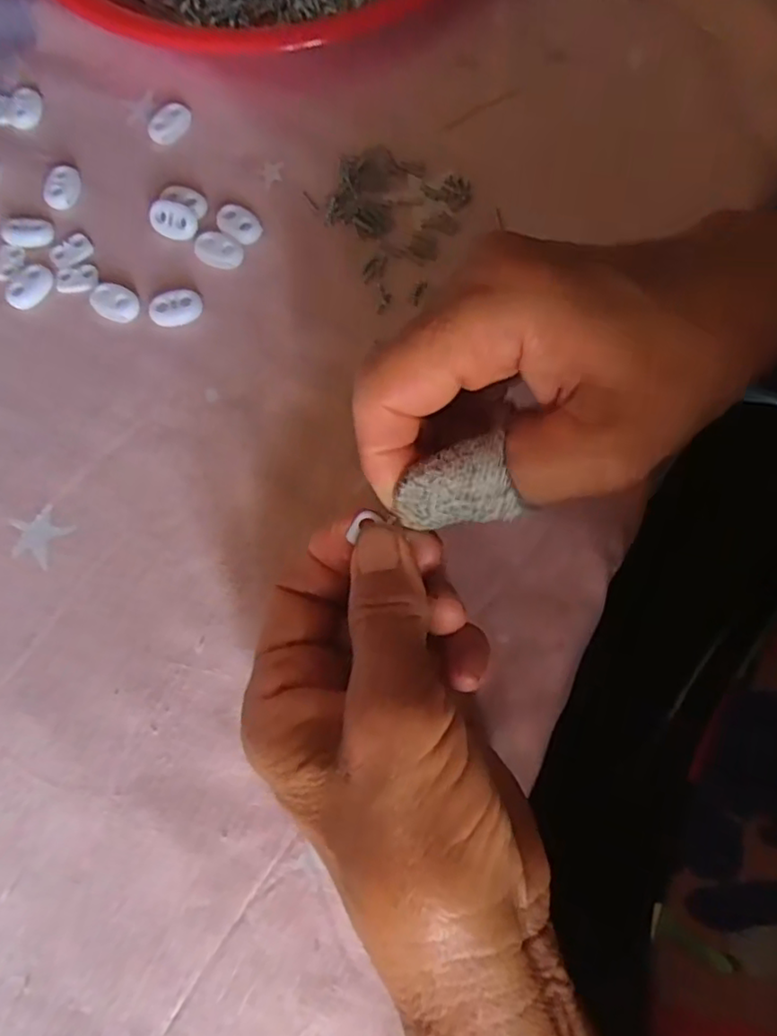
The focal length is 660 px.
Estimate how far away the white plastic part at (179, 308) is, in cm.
28.6
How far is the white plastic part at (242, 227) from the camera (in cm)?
29.8
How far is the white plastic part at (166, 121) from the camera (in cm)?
31.7
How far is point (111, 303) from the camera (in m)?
0.285
